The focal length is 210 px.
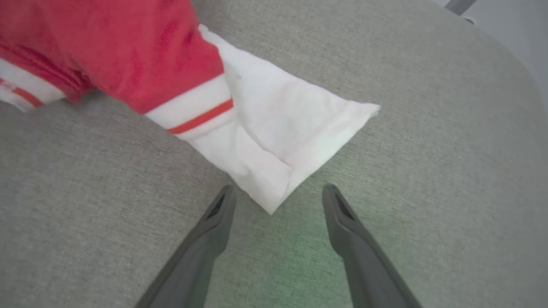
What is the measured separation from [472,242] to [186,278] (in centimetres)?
20.1

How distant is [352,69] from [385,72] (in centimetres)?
3.1

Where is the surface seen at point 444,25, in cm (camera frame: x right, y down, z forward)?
(18.0, -13.3, 21.1)

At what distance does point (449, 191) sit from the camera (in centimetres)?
15.7

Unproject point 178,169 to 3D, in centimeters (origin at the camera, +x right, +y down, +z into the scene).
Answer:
(-5.6, 1.0, 12.6)

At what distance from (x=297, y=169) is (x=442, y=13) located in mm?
248

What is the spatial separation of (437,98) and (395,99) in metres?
0.05

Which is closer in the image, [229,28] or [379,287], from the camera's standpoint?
[379,287]

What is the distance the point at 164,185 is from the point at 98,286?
0.07m

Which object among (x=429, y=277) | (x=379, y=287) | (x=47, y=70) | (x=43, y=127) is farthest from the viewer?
(x=429, y=277)

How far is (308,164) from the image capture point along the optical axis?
0.12 meters

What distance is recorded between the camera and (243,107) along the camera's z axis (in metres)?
0.12

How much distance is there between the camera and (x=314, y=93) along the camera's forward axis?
0.427 ft

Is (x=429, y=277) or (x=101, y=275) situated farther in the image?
(x=429, y=277)

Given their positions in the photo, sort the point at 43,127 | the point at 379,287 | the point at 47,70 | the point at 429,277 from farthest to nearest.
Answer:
the point at 429,277 → the point at 43,127 → the point at 47,70 → the point at 379,287

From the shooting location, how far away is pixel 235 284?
12.2 cm

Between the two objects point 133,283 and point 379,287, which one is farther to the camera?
point 133,283

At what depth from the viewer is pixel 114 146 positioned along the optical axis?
12.2cm

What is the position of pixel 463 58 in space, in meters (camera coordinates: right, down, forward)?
(0.192, -0.095, 0.203)

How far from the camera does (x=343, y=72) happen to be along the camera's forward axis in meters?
0.16

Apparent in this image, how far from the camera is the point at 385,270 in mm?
65

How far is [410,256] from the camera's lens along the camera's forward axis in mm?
139

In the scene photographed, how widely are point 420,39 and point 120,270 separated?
0.963 feet
